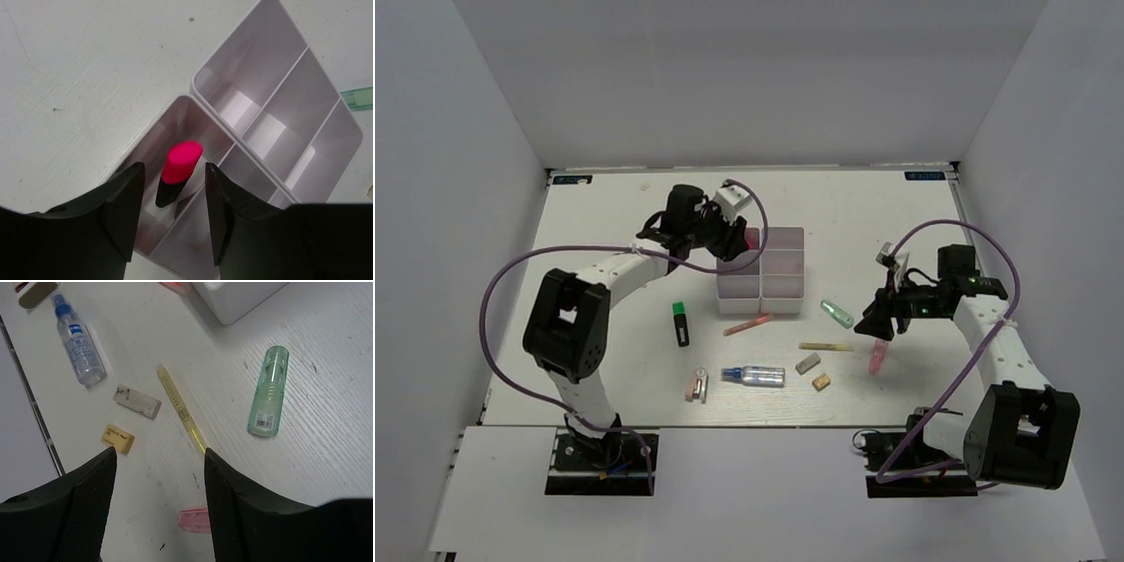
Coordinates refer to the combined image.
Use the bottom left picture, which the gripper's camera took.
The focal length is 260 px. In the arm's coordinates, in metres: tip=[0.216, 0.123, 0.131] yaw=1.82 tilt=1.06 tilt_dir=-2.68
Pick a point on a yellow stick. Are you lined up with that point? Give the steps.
Yellow stick: at (181, 407)
Going straight down, the gripper lands at: (205, 457)
Error right in the image ≈ -0.022 m
Error up in the image ≈ 0.050 m
Image right, in the arm's axes = (cos(yaw), sin(yaw)) = (cos(1.82), sin(1.82)) = (-0.247, 0.969)
Image up, in the arm's axes = (-sin(yaw), cos(yaw)) = (-0.969, -0.247)
Move = error right × image right + error up × image up = -0.022 × (-0.247, 0.969) + 0.050 × (-0.969, -0.247) = (-0.043, -0.034) m
Goal = tip + move = (0.216, 0.123) + (-0.043, -0.034) = (0.173, 0.089) m
Length of the move = √((-0.043)² + (-0.034)²) = 0.055 m
Lined up (within 0.02 m)? 0.055 ≥ 0.02, so no
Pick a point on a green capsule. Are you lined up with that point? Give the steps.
Green capsule: at (267, 399)
Going straight down, the gripper lands at: (205, 457)
Error right in the image ≈ 0.061 m
Error up in the image ≈ 0.052 m
Image right, in the arm's axes = (cos(yaw), sin(yaw)) = (cos(1.82), sin(1.82)) = (-0.247, 0.969)
Image up, in the arm's axes = (-sin(yaw), cos(yaw)) = (-0.969, -0.247)
Move = error right × image right + error up × image up = 0.061 × (-0.247, 0.969) + 0.052 × (-0.969, -0.247) = (-0.065, 0.046) m
Goal = tip + move = (0.216, 0.123) + (-0.065, 0.046) = (0.151, 0.169) m
Length of the move = √((-0.065)² + 0.046²) = 0.080 m
Lined up (within 0.02 m)? 0.080 ≥ 0.02, so no
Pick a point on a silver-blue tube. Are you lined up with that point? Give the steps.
Silver-blue tube: at (80, 345)
Going straight down, the gripper lands at: (205, 457)
Error right in the image ≈ -0.141 m
Error up in the image ≈ 0.127 m
Image right, in the arm's axes = (cos(yaw), sin(yaw)) = (cos(1.82), sin(1.82)) = (-0.247, 0.969)
Image up, in the arm's axes = (-sin(yaw), cos(yaw)) = (-0.969, -0.247)
Move = error right × image right + error up × image up = -0.141 × (-0.247, 0.969) + 0.127 × (-0.969, -0.247) = (-0.088, -0.168) m
Goal = tip + move = (0.216, 0.123) + (-0.088, -0.168) = (0.128, -0.045) m
Length of the move = √((-0.088)² + (-0.168)²) = 0.190 m
Lined up (within 0.02 m)? 0.190 ≥ 0.02, so no
